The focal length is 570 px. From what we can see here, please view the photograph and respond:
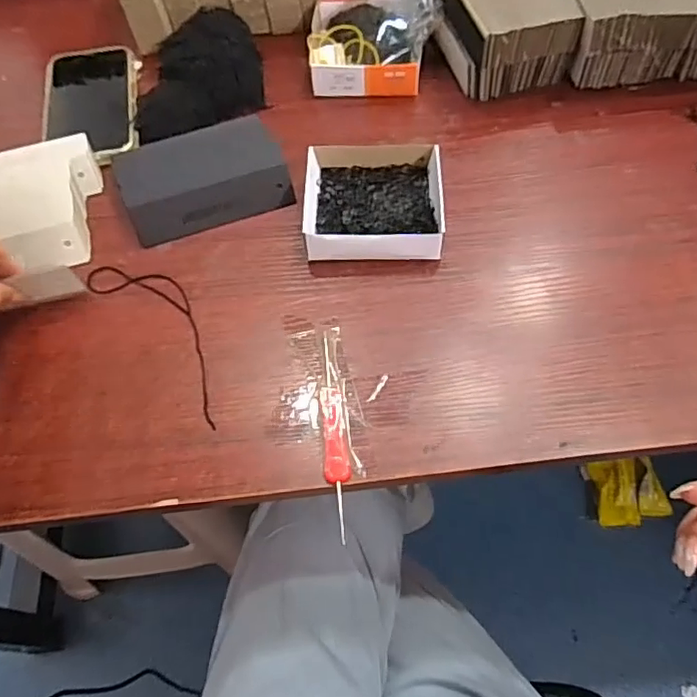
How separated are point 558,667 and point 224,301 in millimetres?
914

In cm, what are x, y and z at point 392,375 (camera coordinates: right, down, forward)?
(3.1, 2.0, 38.8)

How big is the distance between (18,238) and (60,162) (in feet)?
0.257

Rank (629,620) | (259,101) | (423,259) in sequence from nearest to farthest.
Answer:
(423,259)
(259,101)
(629,620)

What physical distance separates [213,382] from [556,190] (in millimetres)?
321

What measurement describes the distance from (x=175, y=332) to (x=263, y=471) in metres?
0.129

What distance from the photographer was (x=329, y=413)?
0.370m

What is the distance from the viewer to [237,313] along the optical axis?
0.426m

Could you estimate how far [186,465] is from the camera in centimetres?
36.1

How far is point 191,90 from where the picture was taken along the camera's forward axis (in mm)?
529

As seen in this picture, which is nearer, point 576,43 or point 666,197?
point 666,197

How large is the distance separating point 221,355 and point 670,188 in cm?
38.3

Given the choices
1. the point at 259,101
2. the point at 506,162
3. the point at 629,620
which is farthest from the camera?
the point at 629,620

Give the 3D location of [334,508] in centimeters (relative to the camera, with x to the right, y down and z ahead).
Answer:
(-1.2, 13.4, 46.3)

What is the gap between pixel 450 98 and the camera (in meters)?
0.549

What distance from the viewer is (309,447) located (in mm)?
361

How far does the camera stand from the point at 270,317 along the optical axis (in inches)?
16.57

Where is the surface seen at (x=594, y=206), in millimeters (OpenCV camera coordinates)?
(202, -114, 468)

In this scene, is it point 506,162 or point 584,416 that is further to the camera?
point 506,162

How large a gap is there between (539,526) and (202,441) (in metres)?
0.850

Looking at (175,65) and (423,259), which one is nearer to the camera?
(423,259)

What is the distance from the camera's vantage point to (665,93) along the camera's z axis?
527mm

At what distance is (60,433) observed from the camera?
384 mm
